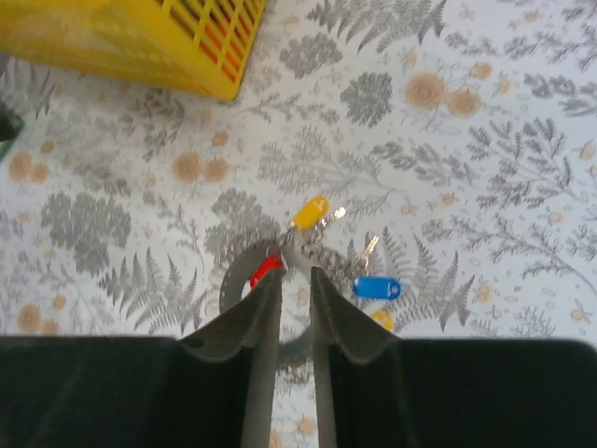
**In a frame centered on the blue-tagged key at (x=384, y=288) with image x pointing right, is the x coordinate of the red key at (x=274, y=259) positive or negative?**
Negative

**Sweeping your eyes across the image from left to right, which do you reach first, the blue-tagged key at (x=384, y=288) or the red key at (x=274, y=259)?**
The red key

